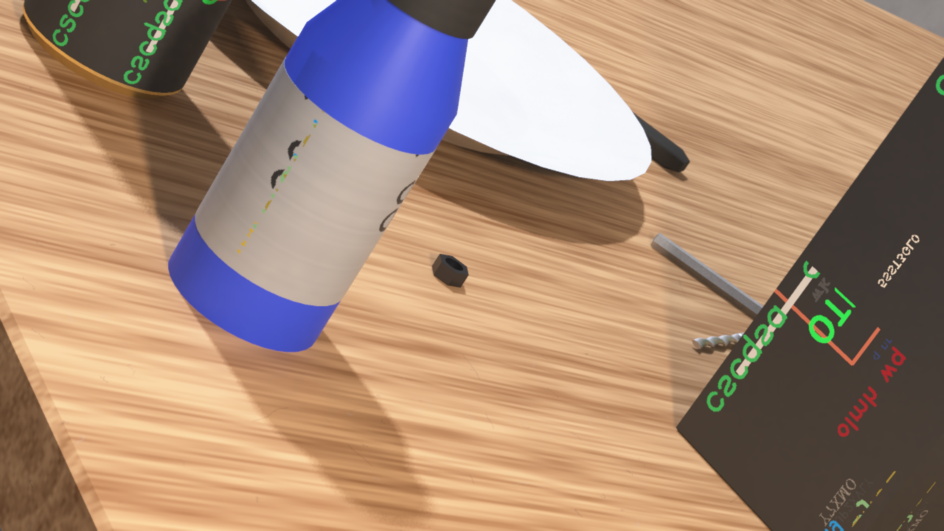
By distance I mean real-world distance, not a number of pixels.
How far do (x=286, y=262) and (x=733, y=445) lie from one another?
0.165m

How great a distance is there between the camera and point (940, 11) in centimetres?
430.9

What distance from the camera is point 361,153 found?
456 millimetres

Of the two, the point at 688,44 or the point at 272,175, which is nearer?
the point at 272,175

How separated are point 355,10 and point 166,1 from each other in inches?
4.37

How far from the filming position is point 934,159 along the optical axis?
0.530m

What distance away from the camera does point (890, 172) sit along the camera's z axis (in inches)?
21.21

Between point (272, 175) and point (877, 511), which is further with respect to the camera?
point (877, 511)

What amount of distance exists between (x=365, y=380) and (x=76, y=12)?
144 mm

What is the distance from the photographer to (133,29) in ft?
1.799

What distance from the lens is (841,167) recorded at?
99.9 cm

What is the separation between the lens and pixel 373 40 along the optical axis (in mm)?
450

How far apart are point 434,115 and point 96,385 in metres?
0.103

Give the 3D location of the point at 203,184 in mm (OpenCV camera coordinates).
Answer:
(-76, -23, 542)

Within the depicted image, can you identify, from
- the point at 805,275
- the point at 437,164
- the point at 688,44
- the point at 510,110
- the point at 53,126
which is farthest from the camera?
the point at 688,44

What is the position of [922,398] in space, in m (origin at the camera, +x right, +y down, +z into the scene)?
(0.123, 0.036, 0.526)

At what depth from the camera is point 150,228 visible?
0.499m
